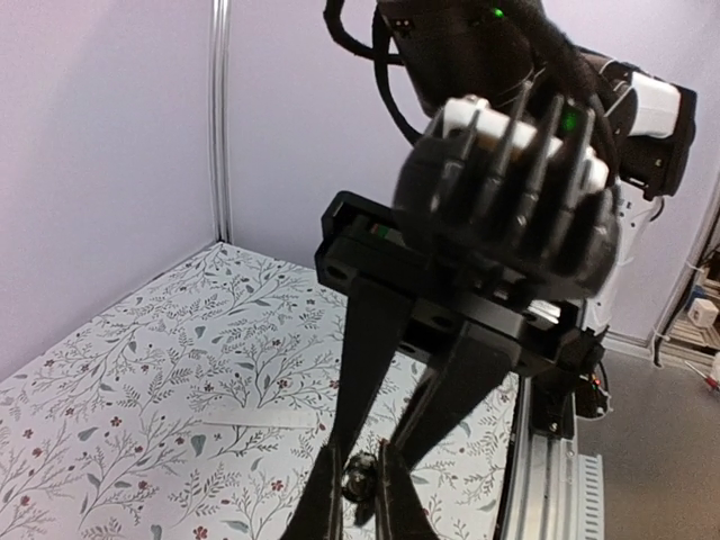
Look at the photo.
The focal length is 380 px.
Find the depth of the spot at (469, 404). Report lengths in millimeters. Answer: About 110 mm.
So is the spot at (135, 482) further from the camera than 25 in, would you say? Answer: No.
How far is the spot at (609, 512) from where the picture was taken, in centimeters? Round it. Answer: About 34 cm.
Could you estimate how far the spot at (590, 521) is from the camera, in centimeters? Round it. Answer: About 33 cm.
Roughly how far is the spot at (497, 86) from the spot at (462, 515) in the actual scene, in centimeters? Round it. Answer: About 42 cm.
